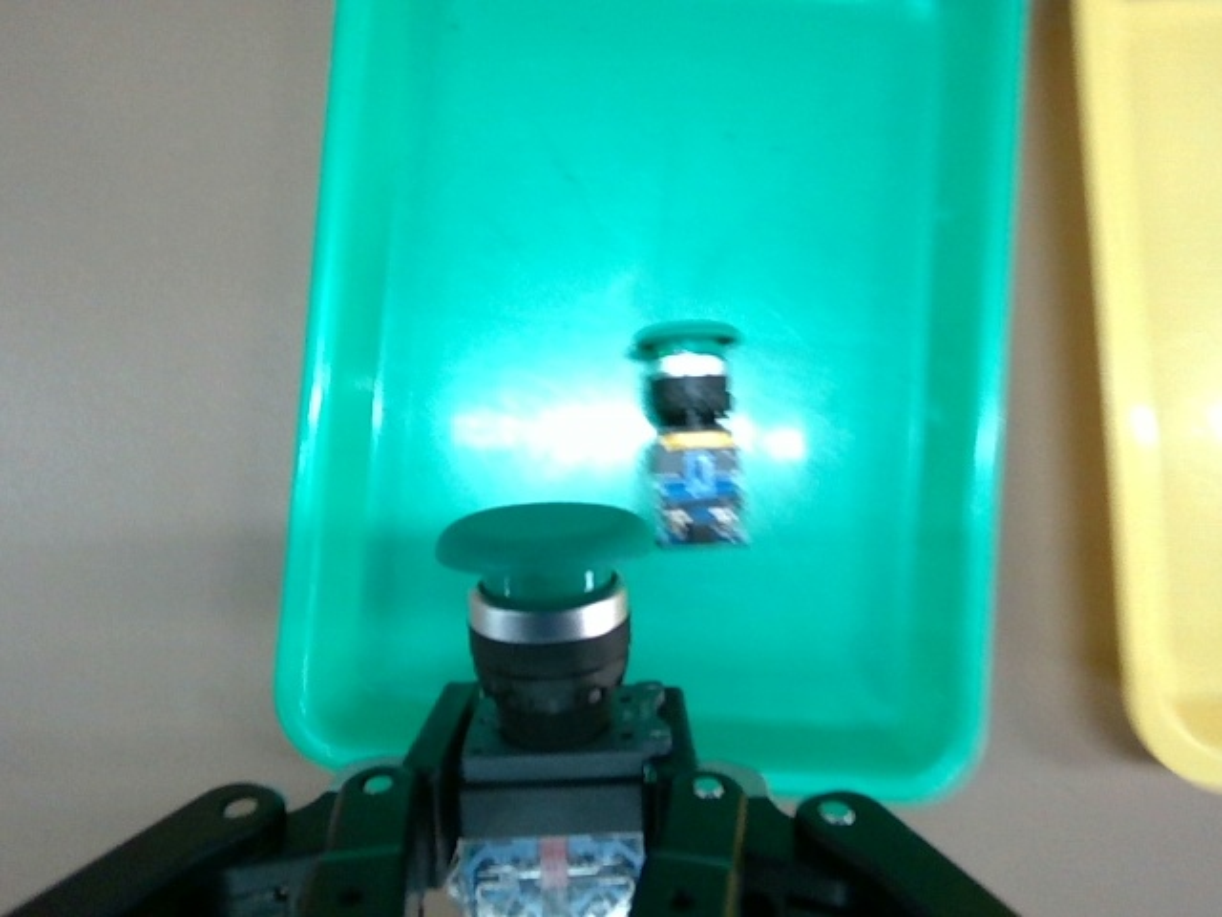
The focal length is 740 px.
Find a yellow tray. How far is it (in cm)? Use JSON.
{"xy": [1148, 52], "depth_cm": 29.7}
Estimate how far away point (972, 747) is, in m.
0.266
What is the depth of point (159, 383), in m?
0.276
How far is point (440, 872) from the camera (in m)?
0.123
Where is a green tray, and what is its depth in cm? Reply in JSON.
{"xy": [558, 176], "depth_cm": 28.5}
